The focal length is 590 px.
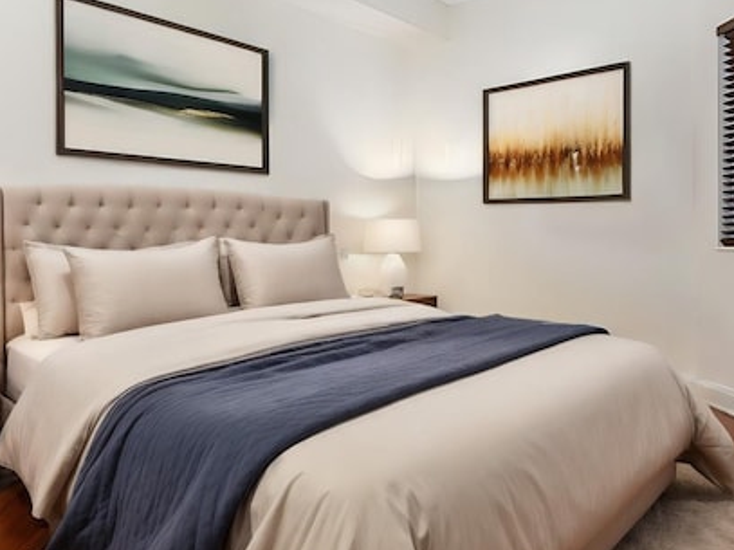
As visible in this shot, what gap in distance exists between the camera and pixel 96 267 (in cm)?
244

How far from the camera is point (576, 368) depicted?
191cm

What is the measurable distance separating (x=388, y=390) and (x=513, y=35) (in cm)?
360

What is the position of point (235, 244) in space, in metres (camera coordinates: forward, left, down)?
(3.14, 0.71, -0.17)

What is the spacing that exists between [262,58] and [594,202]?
2.41 metres

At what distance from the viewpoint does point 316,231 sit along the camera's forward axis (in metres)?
4.03

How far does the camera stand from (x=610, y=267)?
157 inches

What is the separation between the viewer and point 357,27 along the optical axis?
437cm

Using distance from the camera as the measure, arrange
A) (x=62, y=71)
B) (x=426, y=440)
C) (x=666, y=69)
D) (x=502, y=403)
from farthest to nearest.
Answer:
(x=666, y=69) > (x=62, y=71) > (x=502, y=403) > (x=426, y=440)

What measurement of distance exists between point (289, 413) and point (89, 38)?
249 cm

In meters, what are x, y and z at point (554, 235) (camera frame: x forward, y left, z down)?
(4.20, -1.32, -0.29)

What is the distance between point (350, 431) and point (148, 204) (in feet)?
7.32

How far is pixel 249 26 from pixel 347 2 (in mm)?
690

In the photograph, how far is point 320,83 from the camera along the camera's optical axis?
4.15 metres

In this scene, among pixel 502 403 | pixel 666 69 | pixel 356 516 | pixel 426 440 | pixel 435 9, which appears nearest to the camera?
pixel 356 516

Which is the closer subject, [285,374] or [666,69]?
[285,374]

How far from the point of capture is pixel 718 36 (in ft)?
11.2

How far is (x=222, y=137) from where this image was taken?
3524 millimetres

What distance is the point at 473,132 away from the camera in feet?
14.9

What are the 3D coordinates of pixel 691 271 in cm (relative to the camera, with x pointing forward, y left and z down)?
(369, -198, -3)

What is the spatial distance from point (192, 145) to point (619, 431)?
8.76 ft

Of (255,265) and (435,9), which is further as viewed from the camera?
(435,9)
